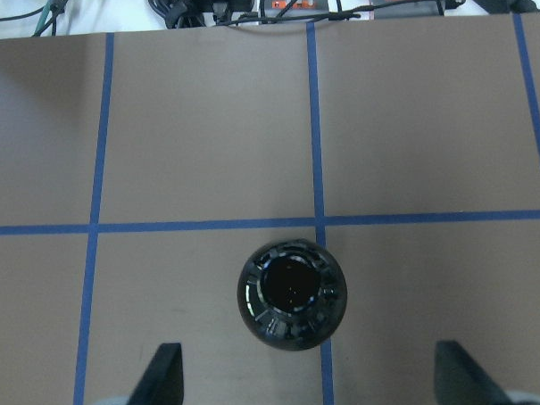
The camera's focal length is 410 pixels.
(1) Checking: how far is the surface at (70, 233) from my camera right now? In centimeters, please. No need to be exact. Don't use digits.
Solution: Forty-four centimetres.
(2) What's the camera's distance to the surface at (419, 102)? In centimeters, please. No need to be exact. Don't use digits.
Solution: Forty-five centimetres.
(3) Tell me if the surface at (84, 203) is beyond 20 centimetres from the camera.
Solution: Yes.
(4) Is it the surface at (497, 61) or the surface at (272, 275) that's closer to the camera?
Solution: The surface at (272, 275).
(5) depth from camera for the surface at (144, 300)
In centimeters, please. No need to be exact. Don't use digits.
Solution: Forty-two centimetres.
